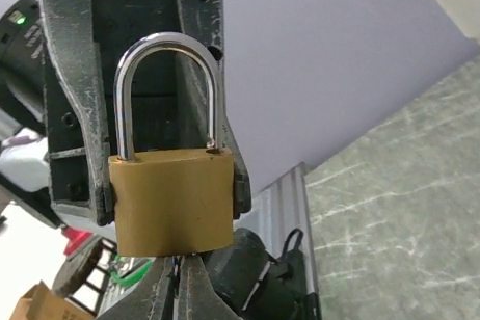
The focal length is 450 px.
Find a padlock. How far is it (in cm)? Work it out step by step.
Pixel: (171, 184)
Endpoints: (171, 32), (171, 255)
Apparent size = 255 - 32 = 223 px
True size ≈ 6.5 cm
Depth = focal length × true size / apparent size = 450 × 6.5 / 223 = 13.1 cm
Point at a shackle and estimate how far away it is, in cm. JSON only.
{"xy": [178, 42], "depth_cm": 13.1}
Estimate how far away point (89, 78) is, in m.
0.169
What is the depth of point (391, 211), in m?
0.532
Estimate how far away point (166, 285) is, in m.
0.111
